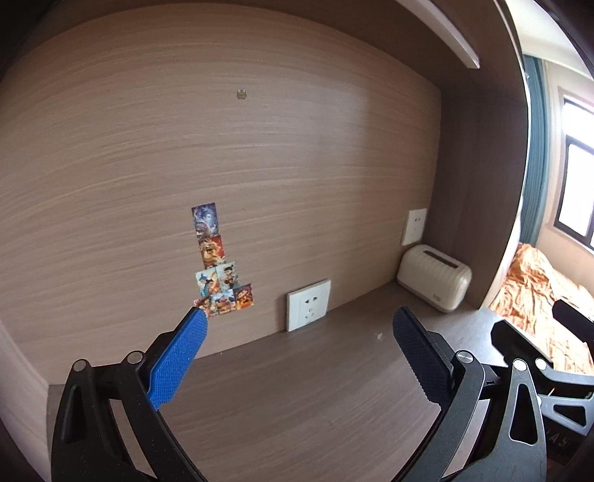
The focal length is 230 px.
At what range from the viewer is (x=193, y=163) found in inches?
8.25

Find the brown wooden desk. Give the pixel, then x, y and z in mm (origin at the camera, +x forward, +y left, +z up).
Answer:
[316,400], at (265, -26, -212)

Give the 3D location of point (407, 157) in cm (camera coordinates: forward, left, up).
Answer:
(38.3, -21.4, 17.5)

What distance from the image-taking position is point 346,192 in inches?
13.26

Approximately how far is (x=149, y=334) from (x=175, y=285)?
9.2 cm

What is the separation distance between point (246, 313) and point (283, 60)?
35.1 centimetres

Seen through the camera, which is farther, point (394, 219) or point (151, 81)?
point (394, 219)

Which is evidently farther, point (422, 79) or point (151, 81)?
point (422, 79)

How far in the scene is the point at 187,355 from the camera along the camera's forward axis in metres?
0.083

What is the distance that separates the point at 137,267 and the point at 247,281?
0.148m

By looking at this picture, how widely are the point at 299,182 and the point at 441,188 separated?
39.2cm

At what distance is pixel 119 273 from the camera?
0.205 metres

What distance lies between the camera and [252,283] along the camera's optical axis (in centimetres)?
31.5

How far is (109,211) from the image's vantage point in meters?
0.177

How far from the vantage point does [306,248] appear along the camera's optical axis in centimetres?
34.1

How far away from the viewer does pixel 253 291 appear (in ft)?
1.050

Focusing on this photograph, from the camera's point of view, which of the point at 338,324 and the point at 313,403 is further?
the point at 338,324

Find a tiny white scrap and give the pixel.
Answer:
(379, 336)

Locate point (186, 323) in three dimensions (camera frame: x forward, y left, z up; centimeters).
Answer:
(8.7, 4.8, -3.3)
